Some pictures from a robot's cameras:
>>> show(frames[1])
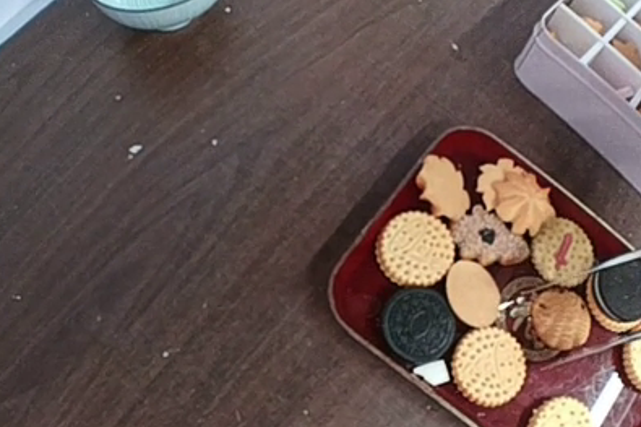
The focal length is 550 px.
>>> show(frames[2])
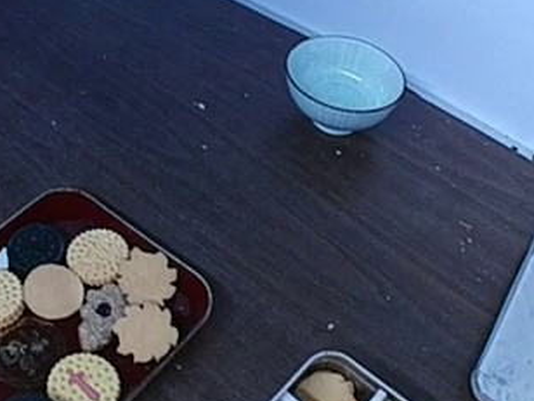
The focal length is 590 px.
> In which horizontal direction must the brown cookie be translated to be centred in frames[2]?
right
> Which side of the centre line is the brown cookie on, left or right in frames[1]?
right
